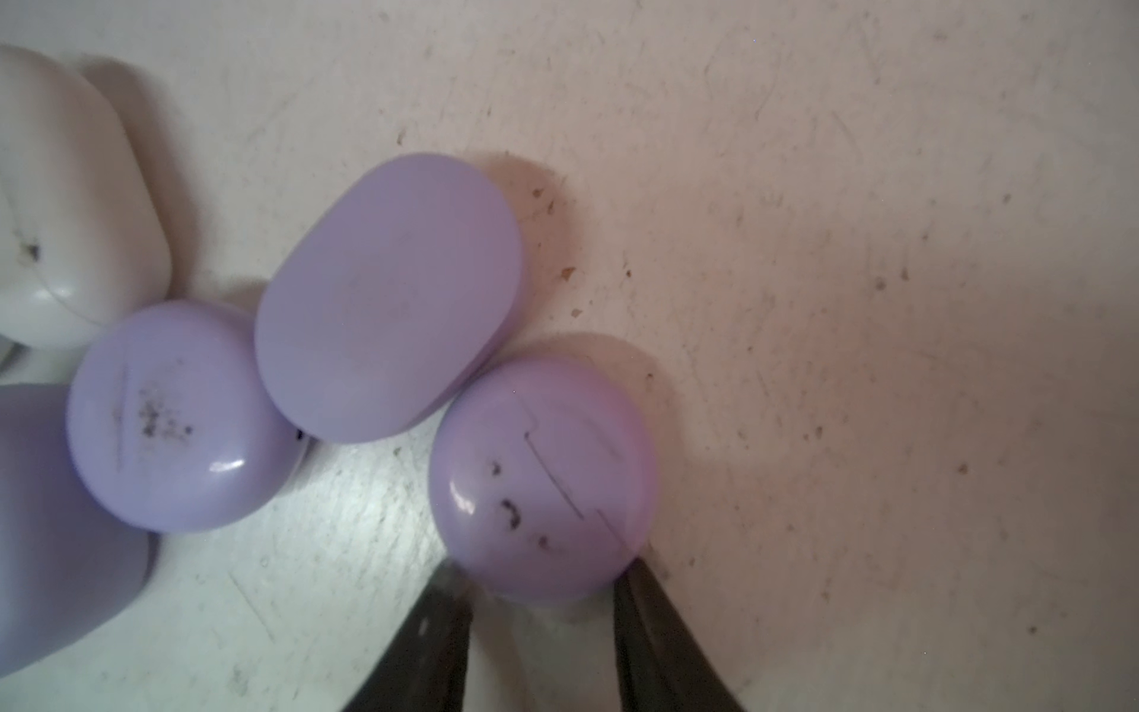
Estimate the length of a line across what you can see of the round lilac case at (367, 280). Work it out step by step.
Physical span ≈ 4.4 cm
Edge pixels: (312, 229), (470, 373)
Span in pixels = √((470 − 312)² + (373 − 229)²) = 214 px
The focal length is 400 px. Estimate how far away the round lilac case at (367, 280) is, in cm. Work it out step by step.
Distance from the camera = focal length × physical span ÷ span in pixels = 400 × 4.4 ÷ 214 = 8.2 cm
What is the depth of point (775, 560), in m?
0.097
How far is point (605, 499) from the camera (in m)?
0.080
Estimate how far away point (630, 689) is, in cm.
8.5
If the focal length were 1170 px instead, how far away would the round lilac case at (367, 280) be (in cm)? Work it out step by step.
Distance from the camera = focal length × physical span ÷ span in pixels = 1170 × 4.4 ÷ 214 = 24.1 cm
